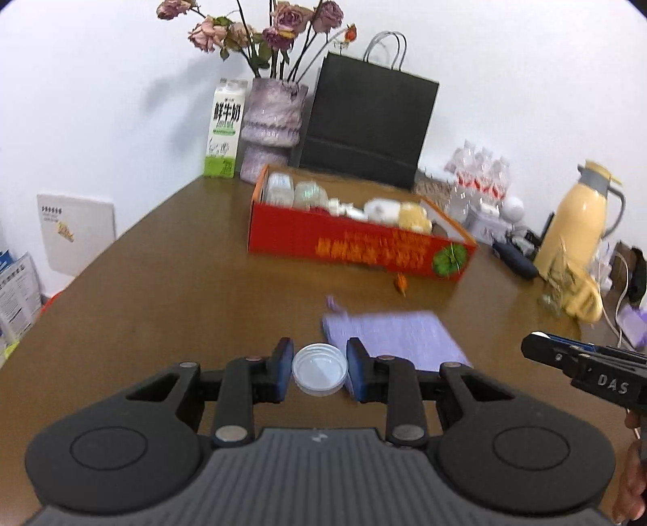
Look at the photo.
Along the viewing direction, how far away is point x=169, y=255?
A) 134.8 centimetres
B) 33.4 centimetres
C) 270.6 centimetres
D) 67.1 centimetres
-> B
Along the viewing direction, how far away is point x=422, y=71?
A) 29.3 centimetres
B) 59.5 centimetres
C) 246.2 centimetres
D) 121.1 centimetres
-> B
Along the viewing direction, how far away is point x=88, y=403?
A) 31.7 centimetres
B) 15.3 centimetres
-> B
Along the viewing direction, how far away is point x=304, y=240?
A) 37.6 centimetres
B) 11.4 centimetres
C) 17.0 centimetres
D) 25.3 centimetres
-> A
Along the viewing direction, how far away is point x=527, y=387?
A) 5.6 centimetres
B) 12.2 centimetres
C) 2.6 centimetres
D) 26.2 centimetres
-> D
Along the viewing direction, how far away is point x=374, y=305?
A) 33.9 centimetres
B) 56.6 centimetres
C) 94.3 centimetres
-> A
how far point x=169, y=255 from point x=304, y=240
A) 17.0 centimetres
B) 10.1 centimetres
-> A
